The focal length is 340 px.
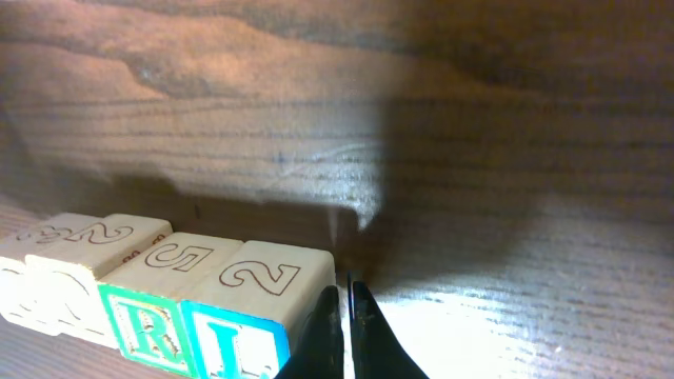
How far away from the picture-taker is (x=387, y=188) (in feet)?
0.28

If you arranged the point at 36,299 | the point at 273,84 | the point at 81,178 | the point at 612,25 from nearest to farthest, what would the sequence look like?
the point at 612,25 < the point at 273,84 < the point at 36,299 < the point at 81,178

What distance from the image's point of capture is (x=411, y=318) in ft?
0.32

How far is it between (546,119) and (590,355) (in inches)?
2.37

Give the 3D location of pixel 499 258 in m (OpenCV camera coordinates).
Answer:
(0.040, 0.017, 0.082)

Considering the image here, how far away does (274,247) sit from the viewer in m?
0.10

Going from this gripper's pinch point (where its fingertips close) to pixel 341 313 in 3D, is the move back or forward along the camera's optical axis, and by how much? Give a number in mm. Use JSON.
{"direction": "back", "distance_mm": 19}

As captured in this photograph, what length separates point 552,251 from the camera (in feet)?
0.26

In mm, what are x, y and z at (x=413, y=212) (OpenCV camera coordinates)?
(20, 6, 86)

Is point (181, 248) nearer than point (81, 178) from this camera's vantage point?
Yes

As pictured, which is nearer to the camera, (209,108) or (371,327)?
(371,327)

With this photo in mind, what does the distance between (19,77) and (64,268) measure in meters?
0.07

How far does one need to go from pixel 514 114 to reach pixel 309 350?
2.45 inches

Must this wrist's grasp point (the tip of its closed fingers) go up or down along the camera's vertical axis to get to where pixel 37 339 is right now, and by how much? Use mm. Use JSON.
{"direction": "down", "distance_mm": 51}

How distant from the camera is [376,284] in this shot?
98 mm

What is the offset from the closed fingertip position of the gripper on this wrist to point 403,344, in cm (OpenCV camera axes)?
(2.1, 1.2, 0.7)

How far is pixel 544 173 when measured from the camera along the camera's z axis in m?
0.07

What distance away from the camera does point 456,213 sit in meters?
0.08

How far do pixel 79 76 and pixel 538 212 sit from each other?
5.45 inches

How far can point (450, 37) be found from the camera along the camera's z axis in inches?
2.75

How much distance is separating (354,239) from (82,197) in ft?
0.36

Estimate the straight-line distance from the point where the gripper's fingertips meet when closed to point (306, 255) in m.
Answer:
0.02

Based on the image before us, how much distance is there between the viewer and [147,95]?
102mm

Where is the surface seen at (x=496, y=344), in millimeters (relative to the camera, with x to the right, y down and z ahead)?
(44, 42, 91)

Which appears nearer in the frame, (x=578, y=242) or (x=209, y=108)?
(x=578, y=242)

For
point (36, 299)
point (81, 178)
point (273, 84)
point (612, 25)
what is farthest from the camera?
point (81, 178)

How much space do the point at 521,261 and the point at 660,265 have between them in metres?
0.03
